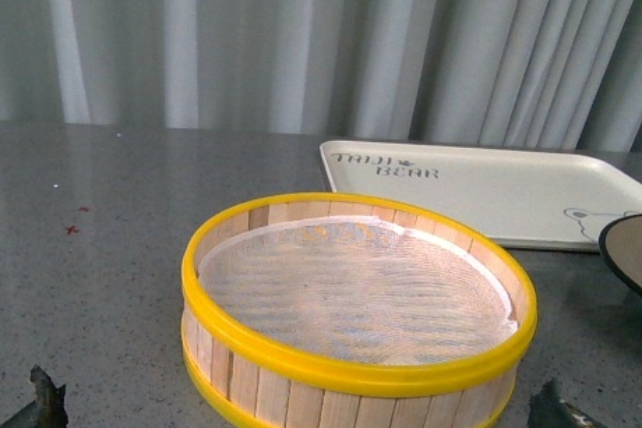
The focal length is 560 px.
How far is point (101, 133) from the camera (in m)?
0.769
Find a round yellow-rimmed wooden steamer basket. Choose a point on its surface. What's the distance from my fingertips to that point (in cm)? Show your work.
Where the fingertips would meet: pixel (290, 413), depth ≈ 10.2 cm
Round yellow-rimmed wooden steamer basket: pixel (324, 409), depth ≈ 27.9 cm
Ahead = object depth - fingertip depth = 27.9 - 10.2 = 17.7 cm
Right of the fingertips ≈ 3.2 cm
Down from the fingertips ≈ 3.6 cm
Straight-line distance = √(ahead² + right² + down²) = √(17.7² + 3.2² + 3.6²) = 18.3 cm
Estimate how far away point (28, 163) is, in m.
0.657
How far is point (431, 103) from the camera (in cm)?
78.9
